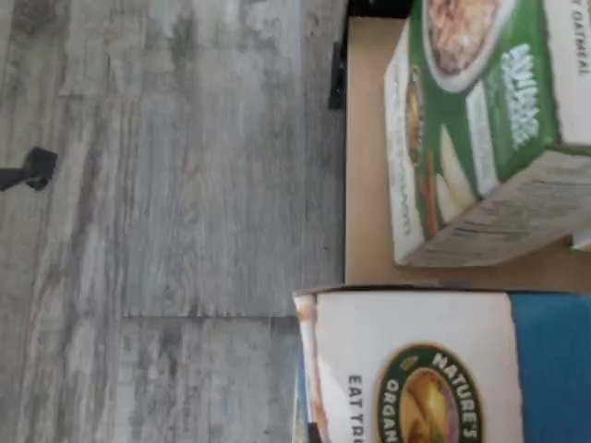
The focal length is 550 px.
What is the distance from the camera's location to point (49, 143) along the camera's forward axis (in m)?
0.452

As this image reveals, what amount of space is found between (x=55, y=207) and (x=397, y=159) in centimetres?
27.5

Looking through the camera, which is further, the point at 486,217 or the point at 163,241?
the point at 163,241

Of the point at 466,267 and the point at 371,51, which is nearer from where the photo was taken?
the point at 466,267

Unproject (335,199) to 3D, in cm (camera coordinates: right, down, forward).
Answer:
(2.6, -2.5, 44.0)

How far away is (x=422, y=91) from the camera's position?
26.2 cm

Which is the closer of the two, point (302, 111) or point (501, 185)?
point (501, 185)

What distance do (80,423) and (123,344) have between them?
0.198ft

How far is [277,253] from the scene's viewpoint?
0.429 meters

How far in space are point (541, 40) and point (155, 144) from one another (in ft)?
1.141

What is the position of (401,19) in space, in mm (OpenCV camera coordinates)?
(67, -145, 383)

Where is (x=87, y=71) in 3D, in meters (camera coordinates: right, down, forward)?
(-0.180, -0.133, 0.466)

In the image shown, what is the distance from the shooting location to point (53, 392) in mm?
405

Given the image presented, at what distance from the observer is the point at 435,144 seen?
0.801 ft

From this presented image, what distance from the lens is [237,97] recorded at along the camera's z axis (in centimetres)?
46.0

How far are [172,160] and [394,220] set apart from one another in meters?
0.202

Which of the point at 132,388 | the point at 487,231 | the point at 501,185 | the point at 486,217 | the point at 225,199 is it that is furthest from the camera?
the point at 225,199

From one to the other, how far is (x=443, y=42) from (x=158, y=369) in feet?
0.985

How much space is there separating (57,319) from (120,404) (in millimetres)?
79

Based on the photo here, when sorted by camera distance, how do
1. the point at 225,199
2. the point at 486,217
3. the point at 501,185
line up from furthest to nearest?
the point at 225,199
the point at 486,217
the point at 501,185

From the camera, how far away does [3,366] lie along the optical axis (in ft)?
1.344

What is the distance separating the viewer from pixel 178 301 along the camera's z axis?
1.378 feet

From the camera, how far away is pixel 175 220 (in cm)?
43.5
